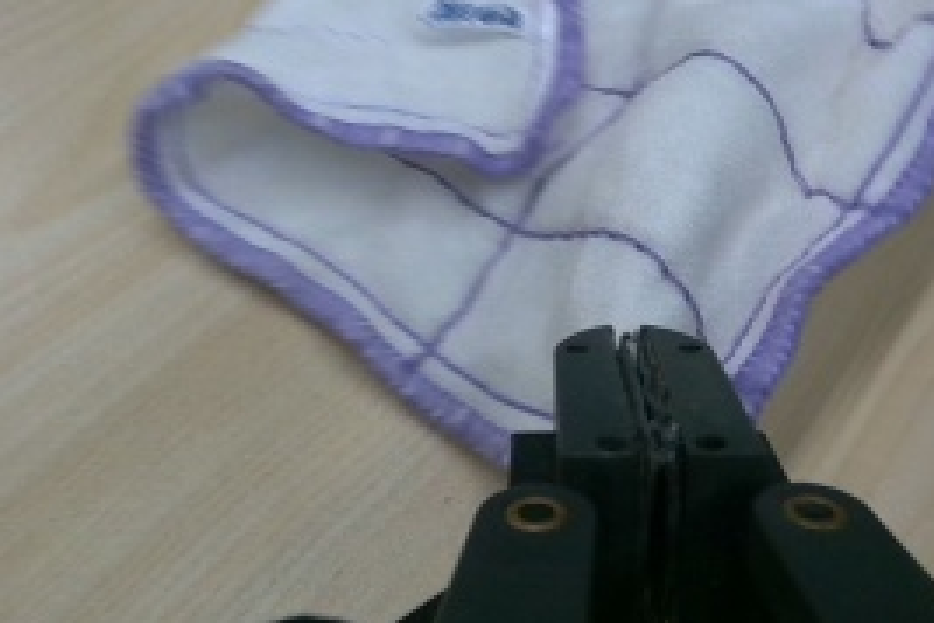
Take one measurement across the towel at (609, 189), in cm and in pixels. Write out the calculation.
Physical span ≈ 17.6 cm
Edges: (148, 189), (928, 189)
Span in pixels = 928 - 148 = 780 px
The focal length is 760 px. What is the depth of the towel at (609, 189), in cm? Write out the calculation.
Distance = focal length · physical span / span in pixels = 760 · 17.6 / 780 = 17.1 cm
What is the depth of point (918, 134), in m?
0.180
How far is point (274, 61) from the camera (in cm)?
17.3
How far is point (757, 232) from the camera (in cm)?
17.0
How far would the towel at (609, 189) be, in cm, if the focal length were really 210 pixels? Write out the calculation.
Distance = focal length · physical span / span in pixels = 210 · 17.6 / 780 = 4.7 cm
